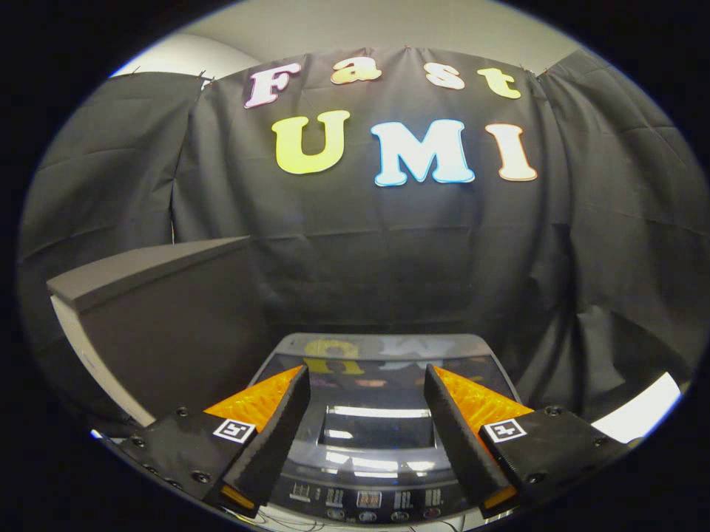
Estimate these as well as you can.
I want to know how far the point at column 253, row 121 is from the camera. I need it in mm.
805 mm

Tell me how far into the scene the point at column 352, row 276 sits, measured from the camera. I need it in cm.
86.8 cm

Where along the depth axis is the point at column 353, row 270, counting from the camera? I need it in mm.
864 mm

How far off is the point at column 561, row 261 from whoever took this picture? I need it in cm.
69.4 cm

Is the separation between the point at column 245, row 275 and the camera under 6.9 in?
no

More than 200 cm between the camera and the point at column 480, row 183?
no

